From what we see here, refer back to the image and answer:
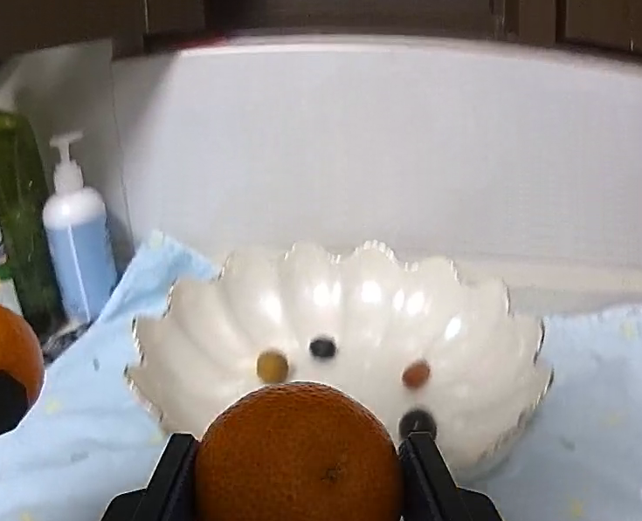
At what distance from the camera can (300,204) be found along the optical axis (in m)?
0.49

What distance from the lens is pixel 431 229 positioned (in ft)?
1.60

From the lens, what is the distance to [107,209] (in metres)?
0.52

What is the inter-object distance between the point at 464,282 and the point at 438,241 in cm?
6.3

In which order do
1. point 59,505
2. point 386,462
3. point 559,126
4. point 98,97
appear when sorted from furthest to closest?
point 98,97, point 559,126, point 59,505, point 386,462

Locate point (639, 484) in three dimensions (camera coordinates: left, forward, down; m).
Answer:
(-0.219, 0.297, 0.148)

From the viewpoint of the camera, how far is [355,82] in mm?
439

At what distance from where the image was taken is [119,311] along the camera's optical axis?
487mm

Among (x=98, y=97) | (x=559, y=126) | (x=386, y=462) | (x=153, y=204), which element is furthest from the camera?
(x=153, y=204)

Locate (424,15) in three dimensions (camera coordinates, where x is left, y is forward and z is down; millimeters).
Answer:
(-112, 533, -266)

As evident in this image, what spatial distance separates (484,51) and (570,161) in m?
0.12

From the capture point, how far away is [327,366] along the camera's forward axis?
42.2 cm

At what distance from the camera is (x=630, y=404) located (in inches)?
14.51

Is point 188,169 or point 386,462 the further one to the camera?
point 188,169

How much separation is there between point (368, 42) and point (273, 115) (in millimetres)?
105

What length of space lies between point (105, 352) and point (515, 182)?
15.61 inches

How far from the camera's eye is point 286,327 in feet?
1.51

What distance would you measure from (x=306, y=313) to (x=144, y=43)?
296 mm

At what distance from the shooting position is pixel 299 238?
507 millimetres

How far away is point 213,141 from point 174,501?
16.51 inches

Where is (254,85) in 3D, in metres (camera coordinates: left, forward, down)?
(0.056, 0.449, -0.152)

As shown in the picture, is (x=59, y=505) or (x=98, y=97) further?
(x=98, y=97)

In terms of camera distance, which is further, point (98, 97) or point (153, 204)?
point (153, 204)
